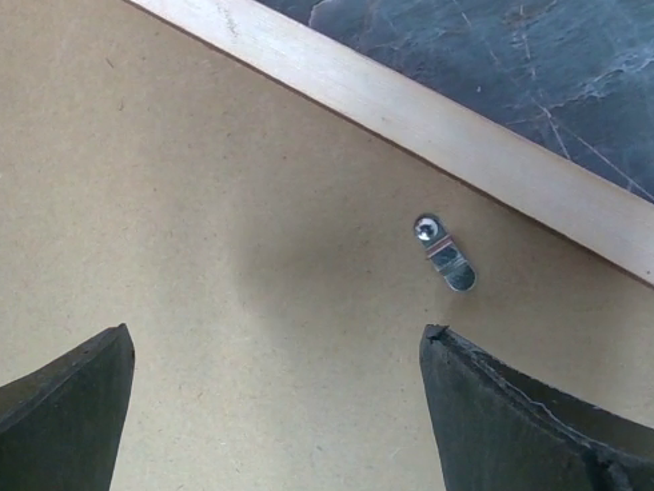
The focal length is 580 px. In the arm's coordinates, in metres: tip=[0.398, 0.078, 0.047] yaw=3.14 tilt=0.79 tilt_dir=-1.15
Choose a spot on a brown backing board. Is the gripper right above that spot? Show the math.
Brown backing board: pixel (183, 208)
Going straight down, the gripper lands at: (319, 309)
Gap right in the picture ≈ -0.045 m
Gap up in the picture ≈ 0.030 m
Picture right, in the arm's axes = (cos(yaw), sin(yaw)) = (cos(3.14), sin(3.14)) = (-1.000, 0.002)
Picture up, in the arm's axes = (-sin(yaw), cos(yaw)) = (-0.002, -1.000)
Move = gap right × picture right + gap up × picture up = -0.045 × (-1.000, 0.002) + 0.030 × (-0.002, -1.000) = (0.045, -0.030) m
Target = tip + move = (0.398, 0.078) + (0.045, -0.030) = (0.443, 0.048) m
Distance to move = √(0.045² + (-0.030)²) = 0.054 m
Lined up (within 0.02 m)? 0.054 ≥ 0.02, so no
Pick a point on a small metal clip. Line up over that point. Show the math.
Small metal clip: pixel (451, 264)
Going straight down, the gripper lands at: (319, 309)
Gap right in the picture ≈ 0.040 m
Gap up in the picture ≈ 0.016 m
Picture right, in the arm's axes = (cos(yaw), sin(yaw)) = (cos(3.14), sin(3.14)) = (-1.000, 0.002)
Picture up, in the arm's axes = (-sin(yaw), cos(yaw)) = (-0.002, -1.000)
Move = gap right × picture right + gap up × picture up = 0.040 × (-1.000, 0.002) + 0.016 × (-0.002, -1.000) = (-0.040, -0.016) m
Target = tip + move = (0.398, 0.078) + (-0.040, -0.016) = (0.358, 0.062) m
Distance to move = √((-0.040)² + (-0.016)²) = 0.043 m
Lined up already (within 0.02 m)? 0.043 ≥ 0.02, so no
